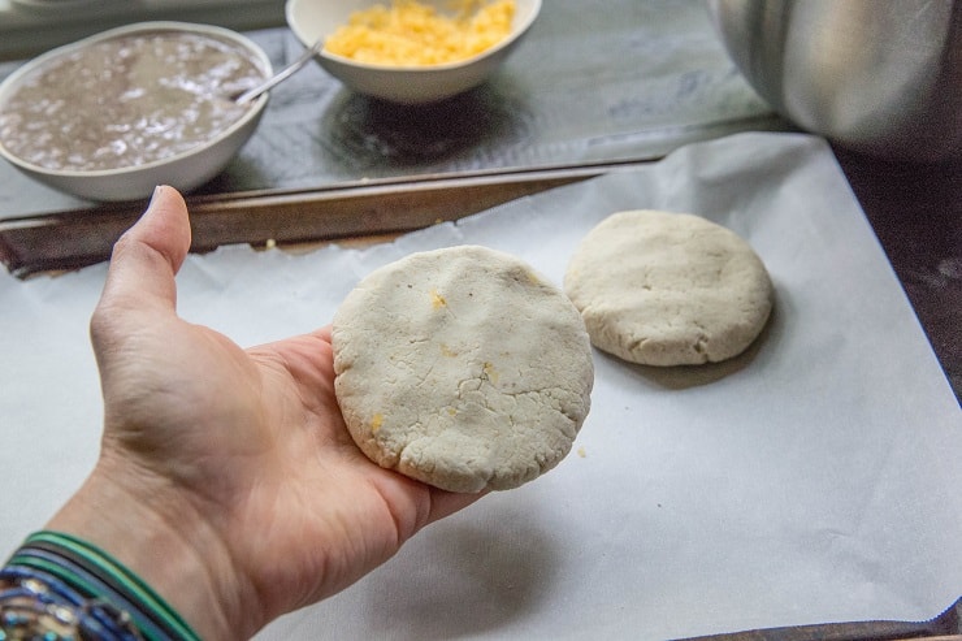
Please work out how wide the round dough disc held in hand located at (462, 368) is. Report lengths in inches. around 4.1in
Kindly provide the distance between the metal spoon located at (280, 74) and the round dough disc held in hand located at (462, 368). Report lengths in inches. around 10.6in
